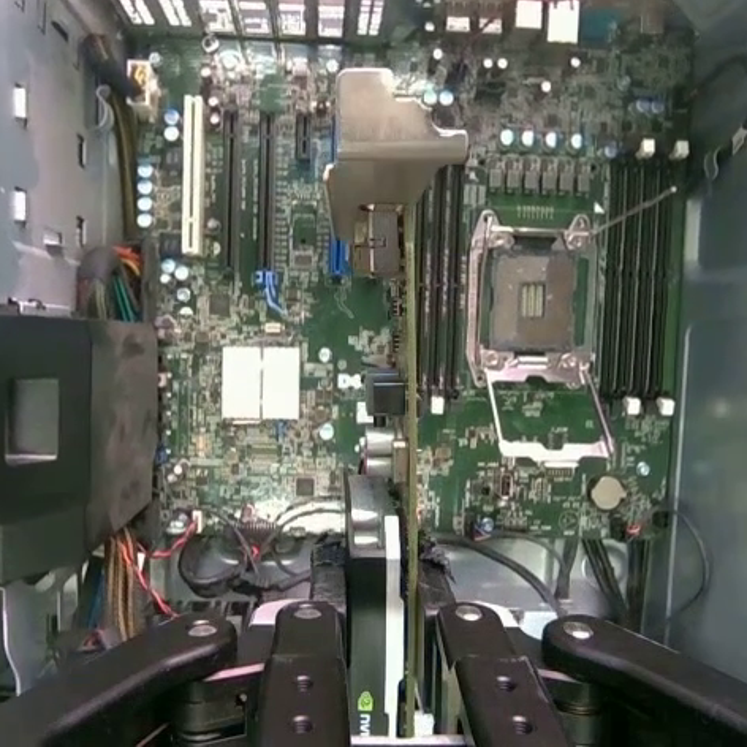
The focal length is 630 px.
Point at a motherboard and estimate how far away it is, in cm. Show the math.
Location: (549, 233)
Edges: (158, 264), (677, 275)
Size in pixels = sqrt((677 - 158)^2 + (275 - 264)^2) = 519 px
Physical size ≈ 30.4 cm
Depth = focal length * physical size / size in pixels = 630 * 30.4 / 519 = 36.9 cm
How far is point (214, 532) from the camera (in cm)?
36.8
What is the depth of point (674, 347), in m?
0.37
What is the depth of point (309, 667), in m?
0.09
